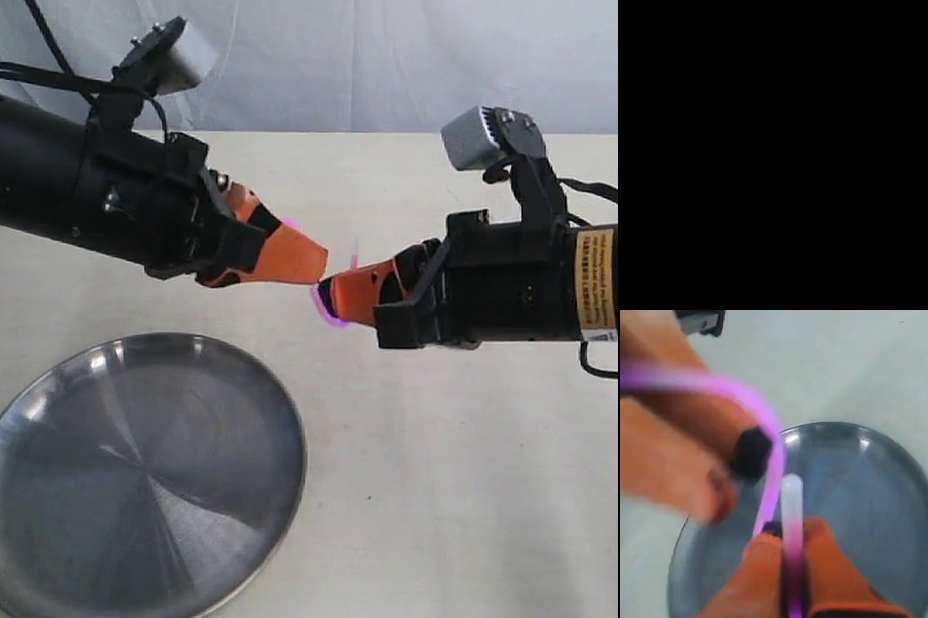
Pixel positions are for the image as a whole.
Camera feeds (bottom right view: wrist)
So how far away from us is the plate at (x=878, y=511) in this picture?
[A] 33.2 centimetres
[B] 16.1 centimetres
[A] 33.2 centimetres
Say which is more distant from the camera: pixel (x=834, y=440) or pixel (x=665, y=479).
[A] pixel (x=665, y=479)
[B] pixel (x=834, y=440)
[B] pixel (x=834, y=440)
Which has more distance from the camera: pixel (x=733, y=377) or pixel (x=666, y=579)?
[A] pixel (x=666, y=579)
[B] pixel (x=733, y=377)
[B] pixel (x=733, y=377)
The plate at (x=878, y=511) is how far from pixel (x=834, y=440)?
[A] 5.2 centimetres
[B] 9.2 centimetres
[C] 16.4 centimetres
[B] 9.2 centimetres
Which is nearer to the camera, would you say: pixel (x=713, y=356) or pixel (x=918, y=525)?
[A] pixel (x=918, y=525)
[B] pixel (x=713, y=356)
[A] pixel (x=918, y=525)
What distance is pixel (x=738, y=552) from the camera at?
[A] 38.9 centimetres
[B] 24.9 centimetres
[A] 38.9 centimetres
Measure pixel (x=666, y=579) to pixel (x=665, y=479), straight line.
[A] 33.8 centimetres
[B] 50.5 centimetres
[A] 33.8 centimetres
